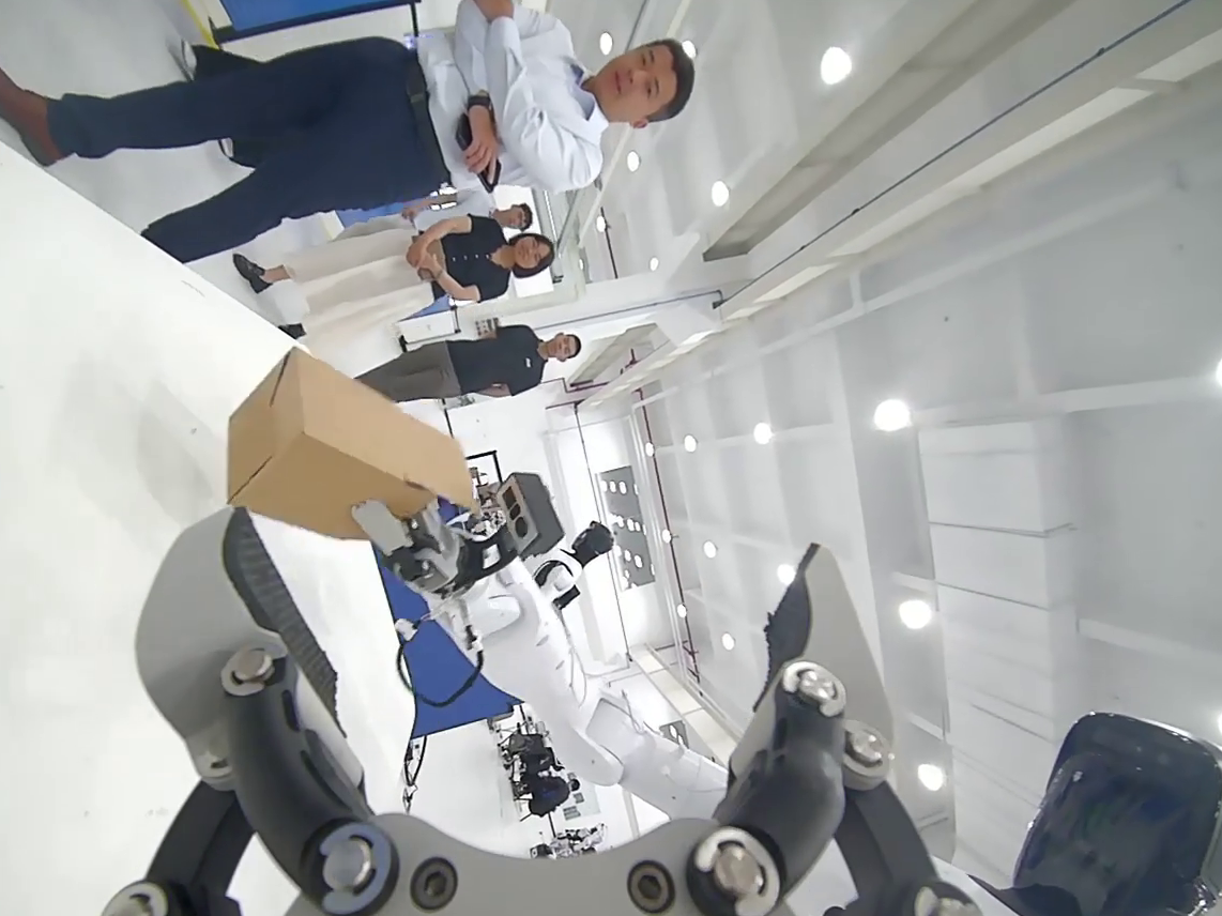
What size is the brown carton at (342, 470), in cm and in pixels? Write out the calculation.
Physical span ≈ 14.4 cm
Edge pixels: (237, 409), (415, 513)
Apparent span = √((415 − 237)² + (513 − 409)²) = 206 px
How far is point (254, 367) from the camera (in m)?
0.517
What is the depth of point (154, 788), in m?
0.253
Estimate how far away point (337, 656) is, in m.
0.561
